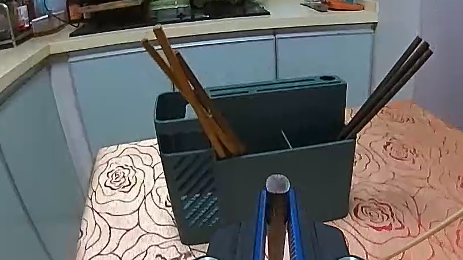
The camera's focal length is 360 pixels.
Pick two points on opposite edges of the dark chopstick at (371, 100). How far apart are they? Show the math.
Physical span ≈ 14.2 cm
Edge pixels: (340, 139), (421, 38)
Apparent span = √((421 − 340)² + (139 − 38)²) = 129 px
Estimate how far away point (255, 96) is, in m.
0.378
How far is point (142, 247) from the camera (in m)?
0.383
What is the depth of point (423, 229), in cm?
39.4
